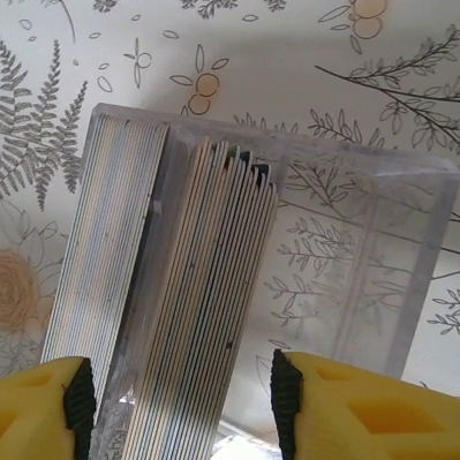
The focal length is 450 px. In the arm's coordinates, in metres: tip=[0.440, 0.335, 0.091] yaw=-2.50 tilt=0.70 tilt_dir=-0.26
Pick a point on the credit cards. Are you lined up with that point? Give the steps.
Credit cards: at (198, 273)
Spot straight below the gripper: (227, 350)
Error right in the picture ≈ -0.006 m
Error up in the picture ≈ 0.019 m
Picture right, in the arm's axes = (cos(yaw), sin(yaw)) = (cos(-2.50), sin(-2.50)) = (-0.801, -0.598)
Picture up, in the arm's axes = (-sin(yaw), cos(yaw)) = (0.598, -0.801)
Move = error right × picture right + error up × picture up = -0.006 × (-0.801, -0.598) + 0.019 × (0.598, -0.801) = (0.016, -0.012) m
Goal = tip + move = (0.440, 0.335) + (0.016, -0.012) = (0.456, 0.323) m
Length of the move = √(0.016² + (-0.012)²) = 0.02000 m
Lined up (within 0.02 m)? 0.02000 ≥ 0.02, so no
